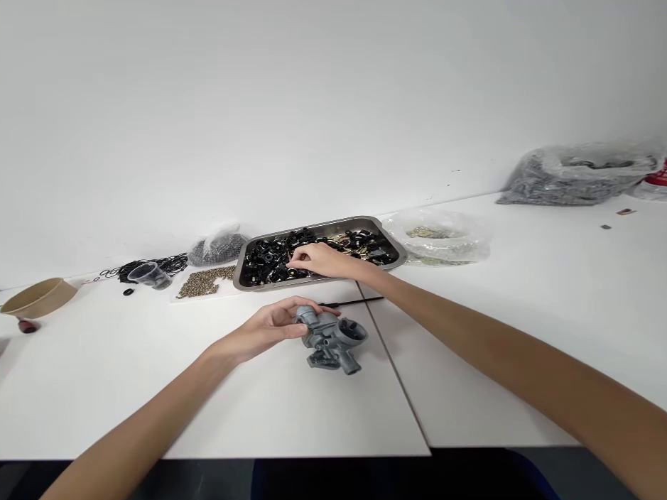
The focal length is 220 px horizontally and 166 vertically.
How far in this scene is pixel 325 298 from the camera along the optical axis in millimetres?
372

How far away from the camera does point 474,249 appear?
15.32 inches

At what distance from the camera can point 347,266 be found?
336 mm

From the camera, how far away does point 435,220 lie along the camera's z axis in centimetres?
47.8

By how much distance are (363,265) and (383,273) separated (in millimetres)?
30

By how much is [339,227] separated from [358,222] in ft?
0.164

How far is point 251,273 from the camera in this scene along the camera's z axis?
42.2 centimetres

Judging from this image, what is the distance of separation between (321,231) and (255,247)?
6.74 inches

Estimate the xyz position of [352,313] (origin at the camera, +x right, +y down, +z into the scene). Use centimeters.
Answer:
(2.6, 12.8, 35.4)

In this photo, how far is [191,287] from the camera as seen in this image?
1.456ft

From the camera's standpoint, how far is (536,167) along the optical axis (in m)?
0.521

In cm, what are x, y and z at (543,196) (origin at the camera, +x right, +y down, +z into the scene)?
(38.8, -13.5, 51.9)

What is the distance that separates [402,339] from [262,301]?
24.0 centimetres

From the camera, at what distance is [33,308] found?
1.406 ft

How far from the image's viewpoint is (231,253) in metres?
0.481

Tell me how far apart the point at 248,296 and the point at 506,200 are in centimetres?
60.2

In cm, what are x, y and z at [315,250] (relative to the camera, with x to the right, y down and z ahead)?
(-3.1, 0.2, 35.9)
